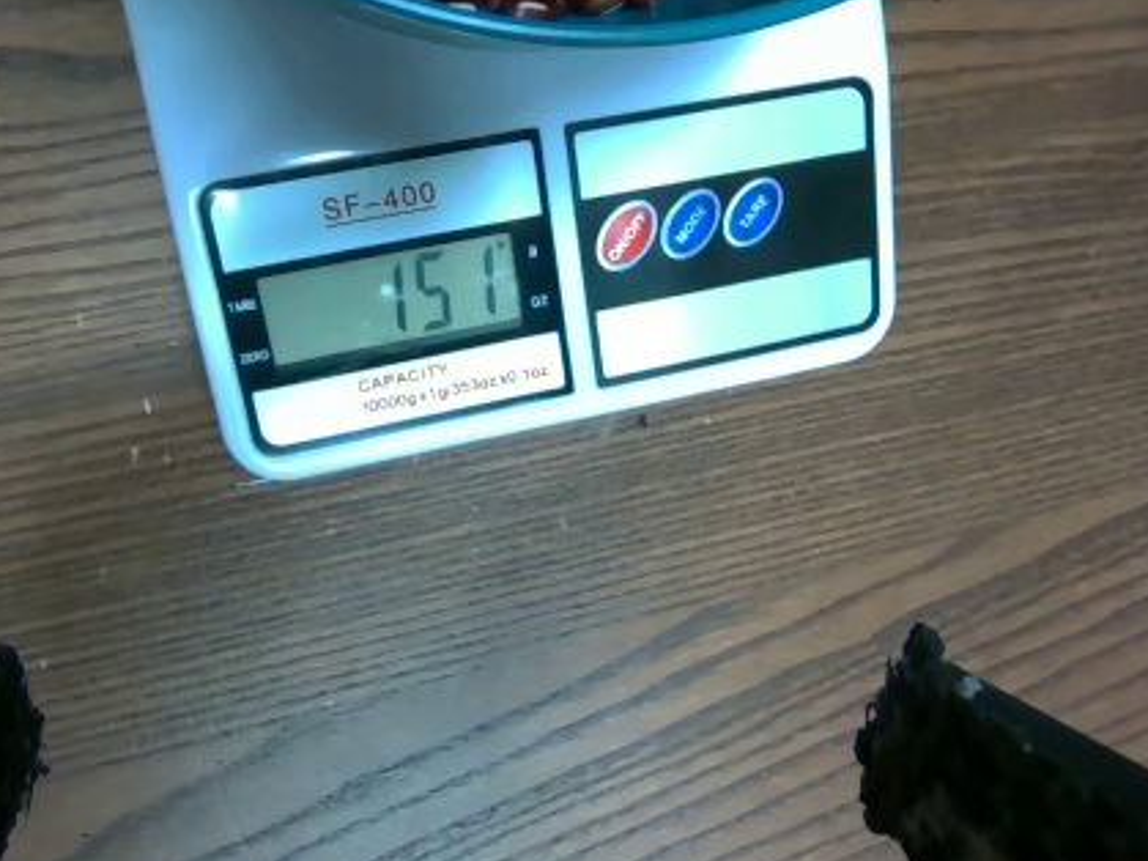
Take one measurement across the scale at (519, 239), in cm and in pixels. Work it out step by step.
Actual span ~ 15.2 cm
Edges: (169, 190), (883, 47)
Span in pixels = sqrt((883 - 169)**2 + (190 - 47)**2) = 728 px
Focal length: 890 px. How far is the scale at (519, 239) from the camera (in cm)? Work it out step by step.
Distance from the camera = focal length * actual span / span in pixels = 890 * 15.2 / 728 = 18.6 cm
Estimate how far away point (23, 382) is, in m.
0.190
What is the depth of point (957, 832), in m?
0.084
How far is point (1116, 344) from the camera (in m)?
0.233
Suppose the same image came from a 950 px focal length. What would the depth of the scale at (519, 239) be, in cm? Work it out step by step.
Distance from the camera = focal length * actual span / span in pixels = 950 * 15.2 / 728 = 19.8 cm
